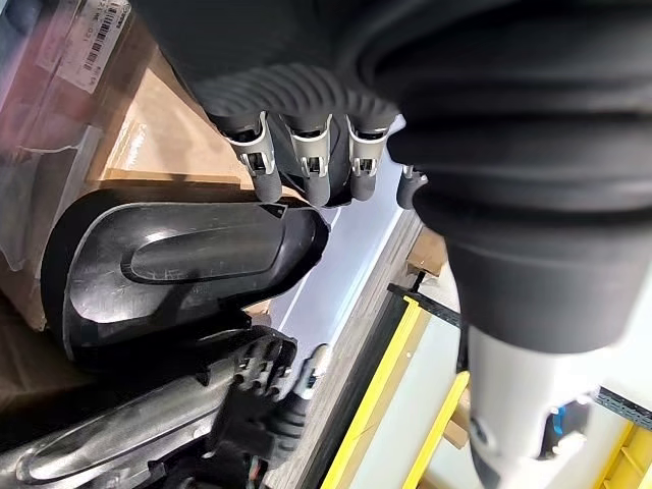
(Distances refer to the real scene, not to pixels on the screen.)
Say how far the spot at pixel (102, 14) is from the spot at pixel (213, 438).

34.1 centimetres

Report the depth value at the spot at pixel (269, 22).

6.2 centimetres

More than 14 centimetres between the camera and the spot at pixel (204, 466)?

yes

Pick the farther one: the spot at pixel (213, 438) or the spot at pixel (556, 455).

the spot at pixel (213, 438)

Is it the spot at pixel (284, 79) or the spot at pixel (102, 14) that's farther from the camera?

the spot at pixel (102, 14)

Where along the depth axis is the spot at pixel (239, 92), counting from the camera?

8.7 centimetres

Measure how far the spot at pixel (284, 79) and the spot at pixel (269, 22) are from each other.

1.6 centimetres

